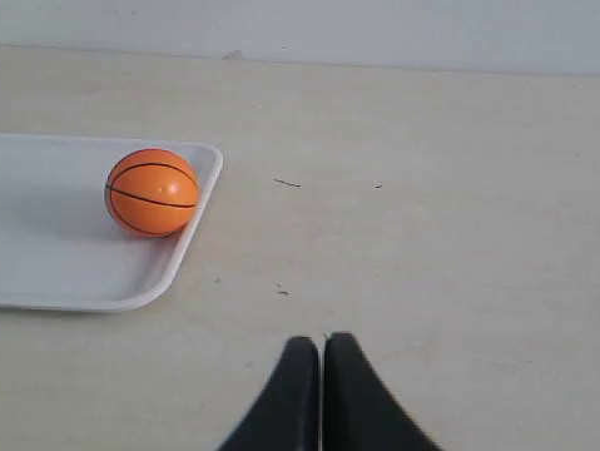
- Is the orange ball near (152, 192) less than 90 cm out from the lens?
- Yes.
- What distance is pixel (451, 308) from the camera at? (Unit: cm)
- About 36.7 cm.
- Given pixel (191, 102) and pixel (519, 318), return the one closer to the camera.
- Pixel (519, 318).
